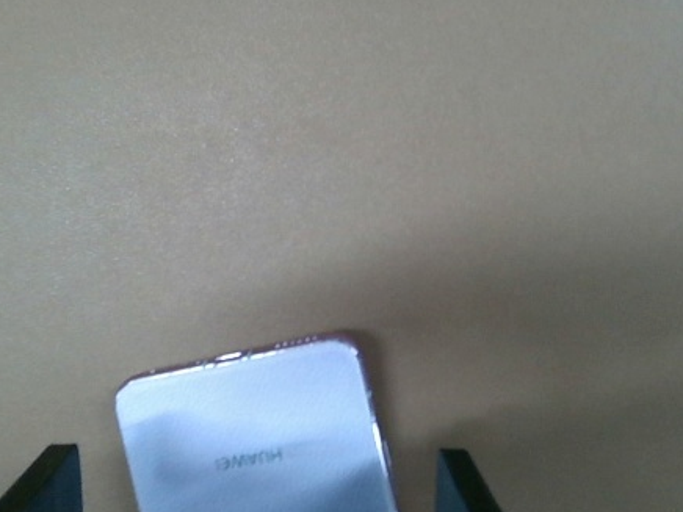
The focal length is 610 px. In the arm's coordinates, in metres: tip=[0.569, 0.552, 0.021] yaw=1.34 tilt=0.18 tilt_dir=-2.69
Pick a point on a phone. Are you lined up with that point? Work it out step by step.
Phone: pixel (257, 451)
Going straight down, the gripper lands at: (272, 447)
Gap right in the image ≈ -0.004 m
Gap up in the image ≈ -0.001 m
Image right, in the arm's axes = (cos(yaw), sin(yaw)) = (cos(1.34), sin(1.34)) = (0.229, 0.973)
Image up, in the arm's axes = (-sin(yaw), cos(yaw)) = (-0.973, 0.229)
Move = gap right × image right + gap up × image up = -0.004 × (0.229, 0.973) + (-0.001) × (-0.973, 0.229) = (0.000, -0.004) m
New position = tip + move = (0.569, 0.552) + (0.000, -0.004) = (0.569, 0.548) m
Length of the move = √(0.000² + (-0.004)²) = 0.004 m
Lined up (within 0.02 m)? 0.004 < 0.02, so yes
